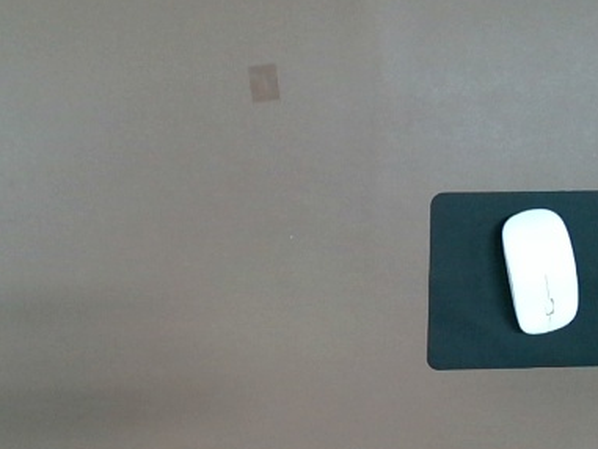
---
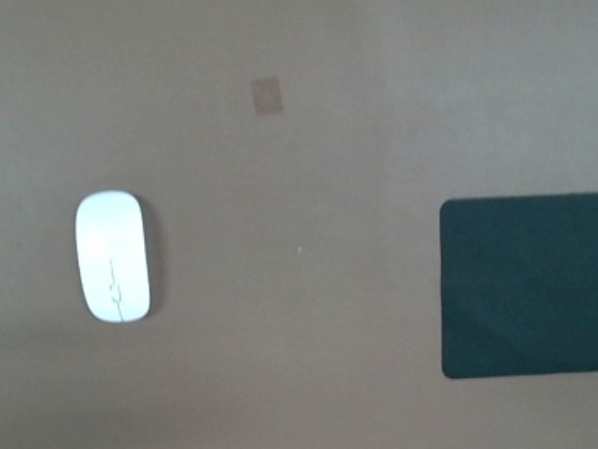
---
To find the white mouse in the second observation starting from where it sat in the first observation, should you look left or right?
Left.
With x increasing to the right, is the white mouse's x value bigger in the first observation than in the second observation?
Yes.
